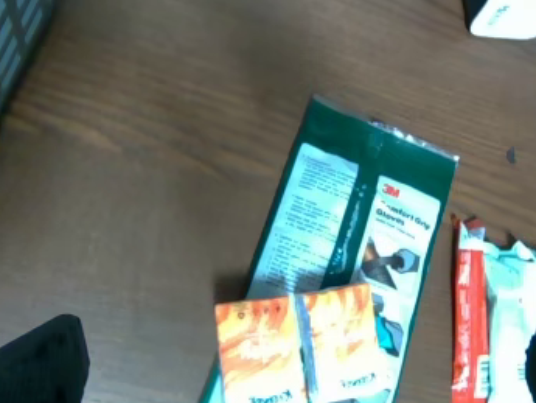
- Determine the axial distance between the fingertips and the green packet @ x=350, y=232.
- 26.7 cm
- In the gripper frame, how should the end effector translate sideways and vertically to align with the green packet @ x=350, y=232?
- 3.6 cm right, 15.2 cm down
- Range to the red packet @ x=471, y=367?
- 39.6 cm
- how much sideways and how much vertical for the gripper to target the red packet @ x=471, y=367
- 13.2 cm right, 24.5 cm down
